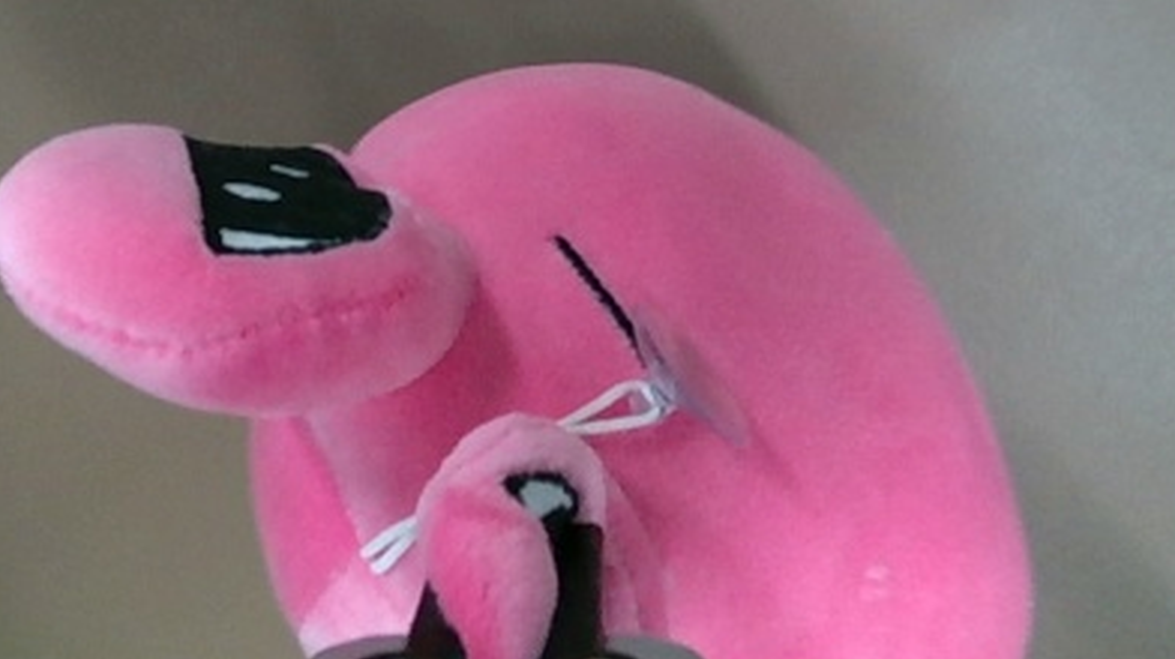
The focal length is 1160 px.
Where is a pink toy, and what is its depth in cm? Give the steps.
Position in the image: (574, 271)
Edge pixels: (294, 621), (840, 186)
Size in pixels = sqrt((840 - 294)^2 + (621 - 186)^2) = 698 px
Physical size ≈ 12.0 cm
Depth = focal length * physical size / size in pixels = 1160 * 12.0 / 698 = 19.9 cm
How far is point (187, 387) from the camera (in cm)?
15.4
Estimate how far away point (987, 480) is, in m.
0.192
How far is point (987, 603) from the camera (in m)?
0.185
